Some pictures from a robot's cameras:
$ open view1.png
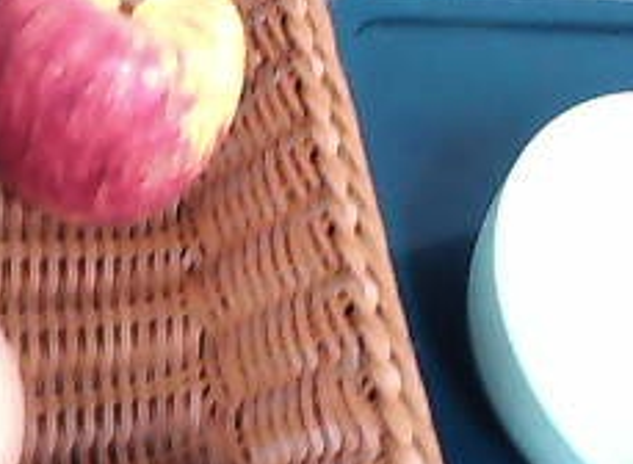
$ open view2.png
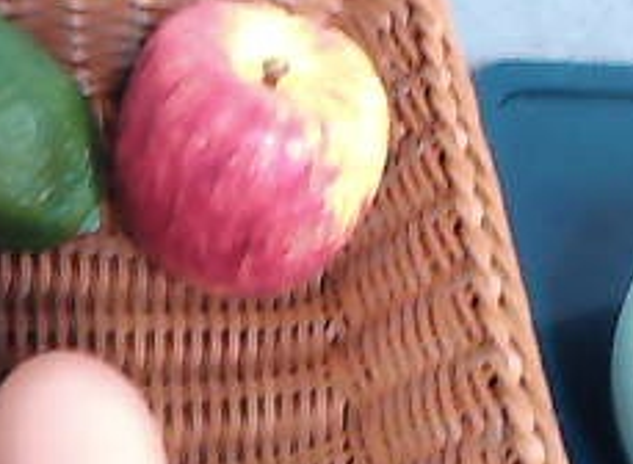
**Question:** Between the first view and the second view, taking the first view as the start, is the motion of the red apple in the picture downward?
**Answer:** yes

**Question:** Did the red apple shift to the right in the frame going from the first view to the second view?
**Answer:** yes

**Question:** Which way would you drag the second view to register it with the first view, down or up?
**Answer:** up

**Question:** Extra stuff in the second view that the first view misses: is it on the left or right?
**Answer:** left

